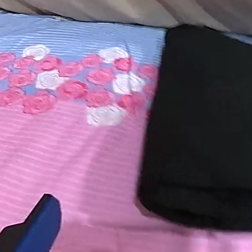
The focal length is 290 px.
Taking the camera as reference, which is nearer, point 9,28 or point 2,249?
point 2,249

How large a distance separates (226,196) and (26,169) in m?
0.15

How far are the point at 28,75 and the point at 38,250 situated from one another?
0.26 m

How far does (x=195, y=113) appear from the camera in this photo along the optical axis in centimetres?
20.3

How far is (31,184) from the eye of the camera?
209mm

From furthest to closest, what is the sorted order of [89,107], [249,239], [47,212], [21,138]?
[89,107], [21,138], [249,239], [47,212]

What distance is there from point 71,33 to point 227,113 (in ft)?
0.90

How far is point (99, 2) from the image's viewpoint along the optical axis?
380 mm

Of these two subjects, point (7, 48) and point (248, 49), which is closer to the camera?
point (248, 49)

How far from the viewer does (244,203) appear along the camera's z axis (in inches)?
6.40

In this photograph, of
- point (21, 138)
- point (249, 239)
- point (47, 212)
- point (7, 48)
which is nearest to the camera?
point (47, 212)

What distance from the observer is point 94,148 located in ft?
0.78

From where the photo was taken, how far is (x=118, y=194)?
0.20 meters

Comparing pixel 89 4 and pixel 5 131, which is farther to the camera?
pixel 89 4

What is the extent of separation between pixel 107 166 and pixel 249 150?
0.11 meters

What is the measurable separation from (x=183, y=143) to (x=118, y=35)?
25.0 cm

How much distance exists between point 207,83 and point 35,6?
1.056 ft

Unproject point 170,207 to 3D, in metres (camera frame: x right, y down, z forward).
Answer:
(0.025, 0.048, 0.164)

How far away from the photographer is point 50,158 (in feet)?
0.75

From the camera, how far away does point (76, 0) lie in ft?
1.26

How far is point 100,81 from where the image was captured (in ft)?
1.01

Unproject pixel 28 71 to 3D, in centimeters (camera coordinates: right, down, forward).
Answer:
(-11.6, -6.3, 32.6)

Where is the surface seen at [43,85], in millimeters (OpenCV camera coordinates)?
(-91, -43, 304)
